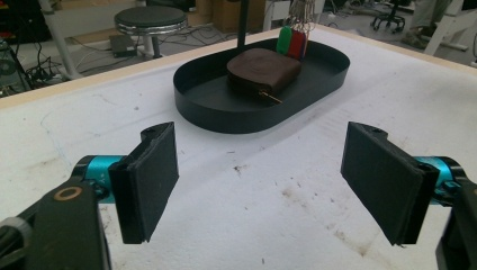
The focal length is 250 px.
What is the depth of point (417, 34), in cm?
256.9
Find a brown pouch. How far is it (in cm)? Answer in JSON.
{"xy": [263, 70], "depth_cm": 33.9}
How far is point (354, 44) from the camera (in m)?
0.540
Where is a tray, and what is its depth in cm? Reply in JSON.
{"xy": [224, 111], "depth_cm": 25.4}
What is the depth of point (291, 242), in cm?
17.8
